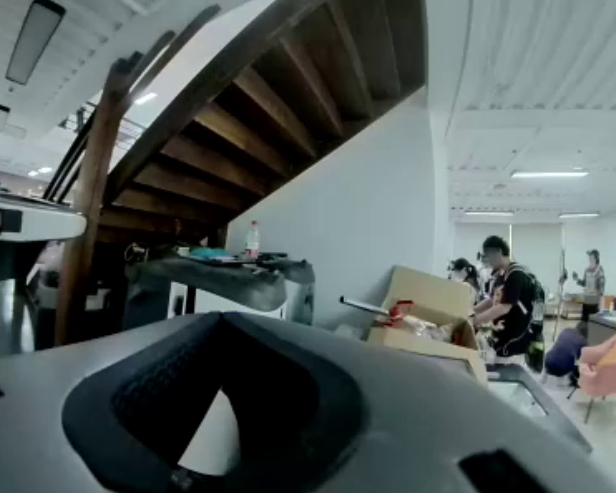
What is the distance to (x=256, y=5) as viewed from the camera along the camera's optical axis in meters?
0.863

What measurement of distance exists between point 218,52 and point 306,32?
472 mm

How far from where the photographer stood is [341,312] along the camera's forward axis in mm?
2084

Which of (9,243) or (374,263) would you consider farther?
(374,263)

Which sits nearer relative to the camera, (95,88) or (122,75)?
(122,75)

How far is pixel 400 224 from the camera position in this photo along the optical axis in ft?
6.456

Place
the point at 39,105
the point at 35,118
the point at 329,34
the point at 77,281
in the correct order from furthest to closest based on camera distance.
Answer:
the point at 35,118 → the point at 39,105 → the point at 77,281 → the point at 329,34

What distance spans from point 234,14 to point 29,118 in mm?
3655

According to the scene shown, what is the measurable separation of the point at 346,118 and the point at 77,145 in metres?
2.229

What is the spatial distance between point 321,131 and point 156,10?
1418 millimetres

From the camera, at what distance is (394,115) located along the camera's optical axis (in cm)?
191.3

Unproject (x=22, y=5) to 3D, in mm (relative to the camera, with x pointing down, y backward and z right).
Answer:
(-1355, -369, -1578)

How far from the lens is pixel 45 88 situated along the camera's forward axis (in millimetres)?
1310

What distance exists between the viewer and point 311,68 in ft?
3.966

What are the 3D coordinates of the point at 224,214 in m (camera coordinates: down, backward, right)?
(-0.285, -2.282, -0.778)

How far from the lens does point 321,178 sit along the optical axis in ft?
6.842

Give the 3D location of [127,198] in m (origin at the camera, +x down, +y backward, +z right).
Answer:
(-0.274, -1.329, -1.168)

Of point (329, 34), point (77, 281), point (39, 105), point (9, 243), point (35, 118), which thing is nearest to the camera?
point (9, 243)

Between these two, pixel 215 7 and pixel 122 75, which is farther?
pixel 122 75

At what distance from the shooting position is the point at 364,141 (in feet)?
6.502

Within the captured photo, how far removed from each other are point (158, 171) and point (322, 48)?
123.5 centimetres

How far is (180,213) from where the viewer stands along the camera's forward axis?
1798 mm

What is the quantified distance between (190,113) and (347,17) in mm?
996
